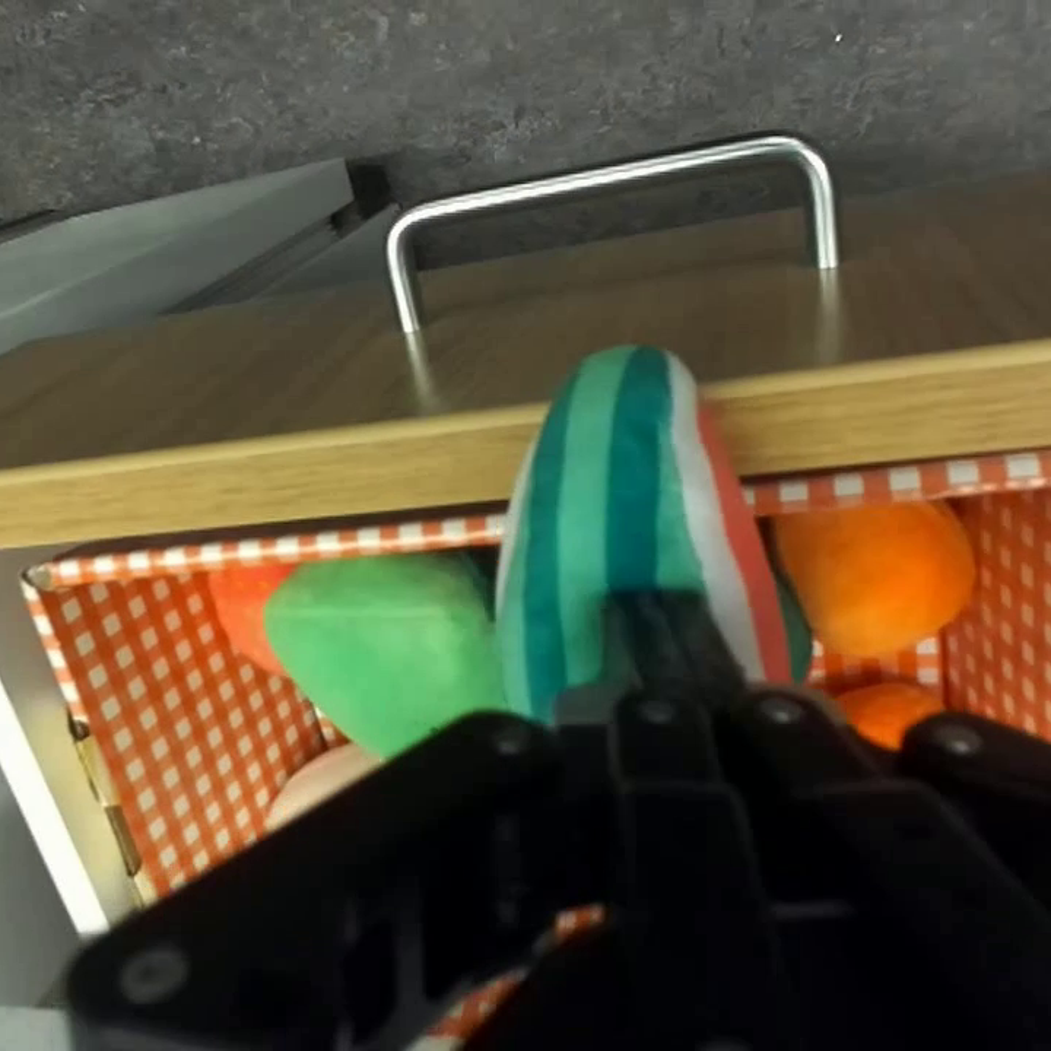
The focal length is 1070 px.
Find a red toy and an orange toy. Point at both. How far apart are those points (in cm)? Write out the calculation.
Red toy: at (245, 599), depth ≈ 32.0 cm
Orange toy: at (873, 575), depth ≈ 26.6 cm
Offset in the image plane ≈ 16.7 cm
Depth offset = 32.0 − 26.6 = 5.4 cm
Total distance = √(offset in the image plane² + depth offset²) = √(16.7² + 5.4²) = 17.6 cm
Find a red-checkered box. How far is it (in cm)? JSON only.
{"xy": [1048, 599], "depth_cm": 24.9}
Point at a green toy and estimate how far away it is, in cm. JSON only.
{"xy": [377, 644], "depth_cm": 26.9}
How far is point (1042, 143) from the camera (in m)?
0.906
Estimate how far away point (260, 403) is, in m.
0.244
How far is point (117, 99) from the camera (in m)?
1.110
